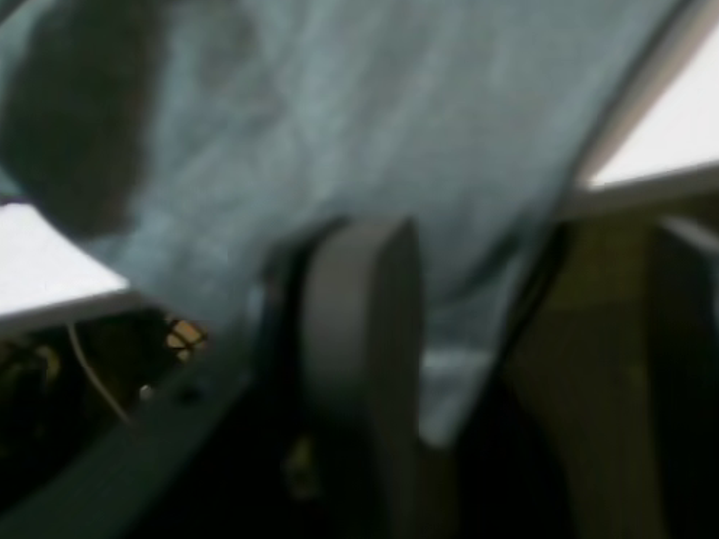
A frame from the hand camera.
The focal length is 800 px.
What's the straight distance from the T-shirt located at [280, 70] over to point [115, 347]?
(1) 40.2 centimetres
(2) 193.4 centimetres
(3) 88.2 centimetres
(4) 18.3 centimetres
(3) 88.2 centimetres
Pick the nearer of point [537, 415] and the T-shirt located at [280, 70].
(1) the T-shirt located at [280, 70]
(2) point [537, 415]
(1) the T-shirt located at [280, 70]
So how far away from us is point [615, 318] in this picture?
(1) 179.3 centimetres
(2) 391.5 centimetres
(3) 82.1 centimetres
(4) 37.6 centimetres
(3) 82.1 centimetres
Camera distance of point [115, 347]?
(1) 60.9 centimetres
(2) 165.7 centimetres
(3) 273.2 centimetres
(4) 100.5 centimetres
(4) 100.5 centimetres
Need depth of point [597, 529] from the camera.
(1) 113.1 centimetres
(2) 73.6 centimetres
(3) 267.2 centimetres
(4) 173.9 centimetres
(2) 73.6 centimetres
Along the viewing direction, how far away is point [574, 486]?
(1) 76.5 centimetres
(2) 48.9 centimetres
(1) 76.5 centimetres
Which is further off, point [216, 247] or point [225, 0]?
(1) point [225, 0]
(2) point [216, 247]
(1) point [225, 0]
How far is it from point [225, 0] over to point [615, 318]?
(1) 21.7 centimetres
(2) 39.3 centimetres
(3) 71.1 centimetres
(3) 71.1 centimetres
